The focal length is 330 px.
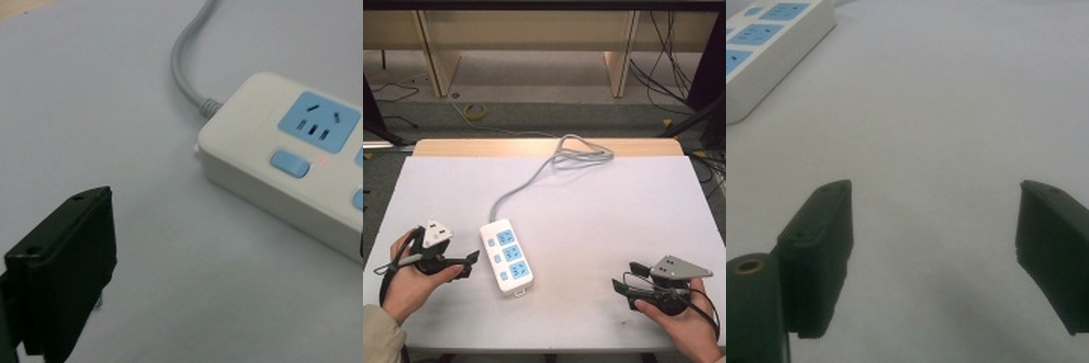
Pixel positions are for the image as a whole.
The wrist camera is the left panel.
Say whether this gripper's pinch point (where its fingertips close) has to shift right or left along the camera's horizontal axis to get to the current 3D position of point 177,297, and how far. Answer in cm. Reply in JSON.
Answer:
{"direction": "left", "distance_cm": 2.3}

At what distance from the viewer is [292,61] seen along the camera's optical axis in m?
0.239

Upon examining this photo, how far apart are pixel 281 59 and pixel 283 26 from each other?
44 millimetres

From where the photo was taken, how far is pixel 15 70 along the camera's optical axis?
273mm

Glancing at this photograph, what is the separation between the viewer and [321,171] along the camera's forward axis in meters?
0.151

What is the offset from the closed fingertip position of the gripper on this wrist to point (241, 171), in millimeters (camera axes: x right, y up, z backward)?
(9, 11, -50)

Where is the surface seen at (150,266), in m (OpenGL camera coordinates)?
(-0.015, -0.043, -0.168)

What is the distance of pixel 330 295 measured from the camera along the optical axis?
0.147 m

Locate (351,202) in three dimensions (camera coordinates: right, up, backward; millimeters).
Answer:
(76, -9, -140)

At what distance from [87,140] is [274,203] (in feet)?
0.426

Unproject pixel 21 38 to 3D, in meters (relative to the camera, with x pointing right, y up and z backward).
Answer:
(-0.138, 0.125, -0.298)

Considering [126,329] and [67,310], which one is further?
[126,329]

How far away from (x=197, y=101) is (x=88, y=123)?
3.09 inches

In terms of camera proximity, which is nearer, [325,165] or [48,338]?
[48,338]

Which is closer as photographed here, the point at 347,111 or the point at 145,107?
the point at 347,111

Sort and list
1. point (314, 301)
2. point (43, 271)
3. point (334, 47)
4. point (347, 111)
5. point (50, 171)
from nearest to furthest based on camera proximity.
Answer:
point (43, 271) → point (314, 301) → point (347, 111) → point (50, 171) → point (334, 47)

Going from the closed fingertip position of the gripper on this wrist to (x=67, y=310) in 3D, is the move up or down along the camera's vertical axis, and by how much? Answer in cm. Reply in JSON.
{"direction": "down", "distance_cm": 2.1}

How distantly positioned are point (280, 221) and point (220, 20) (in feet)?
0.638

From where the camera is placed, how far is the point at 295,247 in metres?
0.162

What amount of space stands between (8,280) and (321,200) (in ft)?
0.407

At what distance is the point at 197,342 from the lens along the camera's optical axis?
0.475ft

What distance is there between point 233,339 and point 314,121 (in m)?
0.115

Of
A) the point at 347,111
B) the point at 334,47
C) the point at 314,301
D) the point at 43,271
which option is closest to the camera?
the point at 43,271

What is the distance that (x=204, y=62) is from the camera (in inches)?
9.84

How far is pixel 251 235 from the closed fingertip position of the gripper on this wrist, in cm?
6.4

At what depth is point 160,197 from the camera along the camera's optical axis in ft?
0.622

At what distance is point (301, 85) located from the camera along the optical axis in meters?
0.183
